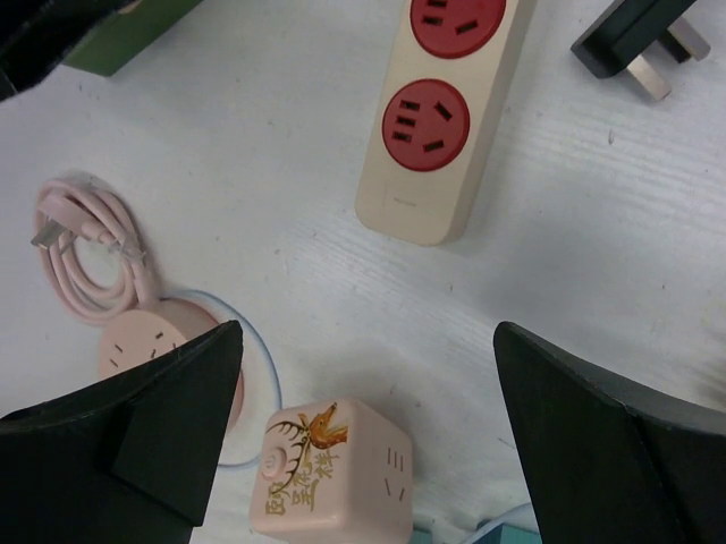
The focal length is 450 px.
Which sideways error, right or left from the camera's view, does the gripper have when the black plug @ (x=610, y=48) is the reference?
left
If you edit the photo so the black plug @ (x=610, y=48) and the beige power strip @ (x=457, y=48) trade places, would the black plug @ (x=610, y=48) then be on the right or left of the beige power strip @ (x=457, y=48)?
left
